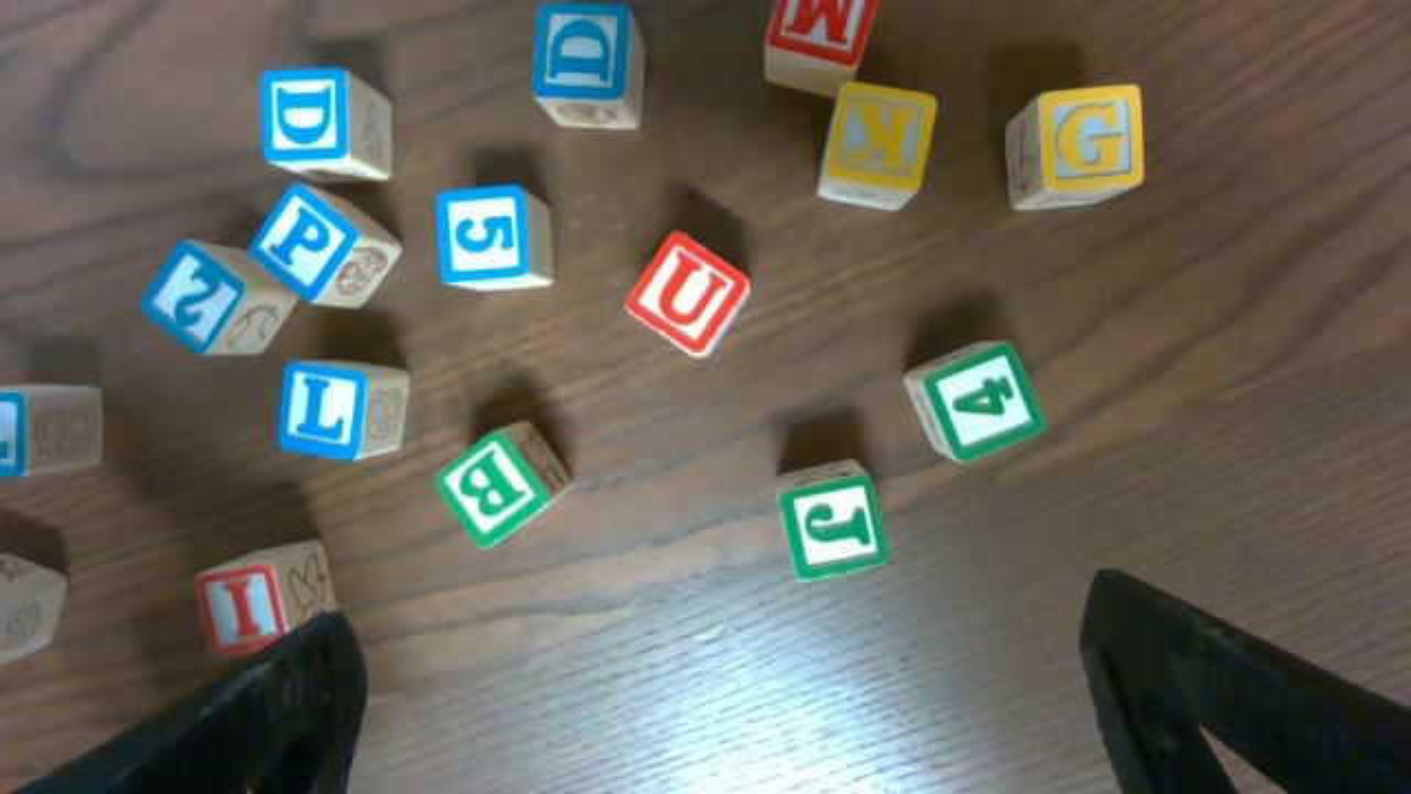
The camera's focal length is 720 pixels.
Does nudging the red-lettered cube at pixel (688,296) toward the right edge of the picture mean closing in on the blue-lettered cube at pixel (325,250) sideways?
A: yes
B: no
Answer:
B
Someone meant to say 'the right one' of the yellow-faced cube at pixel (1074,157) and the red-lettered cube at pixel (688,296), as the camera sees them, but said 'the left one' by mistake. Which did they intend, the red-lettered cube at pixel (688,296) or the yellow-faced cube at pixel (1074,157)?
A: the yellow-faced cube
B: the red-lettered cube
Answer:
A
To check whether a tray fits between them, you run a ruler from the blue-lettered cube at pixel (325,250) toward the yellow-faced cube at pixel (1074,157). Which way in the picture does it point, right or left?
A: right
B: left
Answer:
A
